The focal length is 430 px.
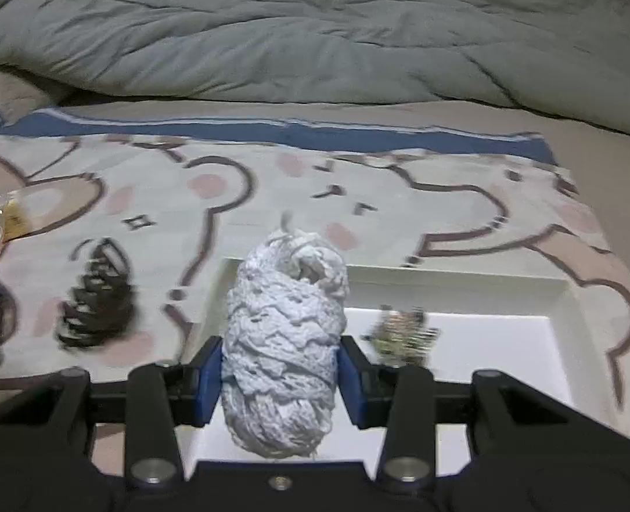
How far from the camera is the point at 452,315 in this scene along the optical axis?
380 mm

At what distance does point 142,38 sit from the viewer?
25.15 inches

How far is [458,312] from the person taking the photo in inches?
14.94

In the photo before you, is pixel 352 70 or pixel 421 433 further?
pixel 352 70

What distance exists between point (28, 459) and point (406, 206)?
1.552ft

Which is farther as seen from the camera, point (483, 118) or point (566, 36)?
point (566, 36)

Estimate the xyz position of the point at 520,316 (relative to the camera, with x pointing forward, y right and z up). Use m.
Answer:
(0.378, 0.197, -0.059)

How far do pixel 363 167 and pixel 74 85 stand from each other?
54.4cm

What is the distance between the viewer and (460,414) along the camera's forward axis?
0.090 metres

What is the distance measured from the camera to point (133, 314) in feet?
1.192

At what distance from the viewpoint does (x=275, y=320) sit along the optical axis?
0.420 feet

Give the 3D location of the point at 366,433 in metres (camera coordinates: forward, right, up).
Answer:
(0.295, 0.039, -0.129)

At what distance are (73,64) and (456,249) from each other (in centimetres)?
67.1

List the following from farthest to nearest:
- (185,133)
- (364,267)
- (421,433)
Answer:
(185,133) > (364,267) > (421,433)

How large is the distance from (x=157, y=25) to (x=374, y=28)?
38.7cm

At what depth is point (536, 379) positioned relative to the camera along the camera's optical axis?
331mm

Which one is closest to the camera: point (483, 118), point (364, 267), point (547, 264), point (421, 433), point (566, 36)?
point (421, 433)

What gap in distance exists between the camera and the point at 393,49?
68.1 cm

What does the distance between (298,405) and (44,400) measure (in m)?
0.071

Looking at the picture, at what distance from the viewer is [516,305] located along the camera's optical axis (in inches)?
14.68

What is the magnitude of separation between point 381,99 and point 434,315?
447 millimetres

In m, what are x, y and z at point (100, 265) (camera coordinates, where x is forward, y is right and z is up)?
(0.336, -0.182, -0.009)
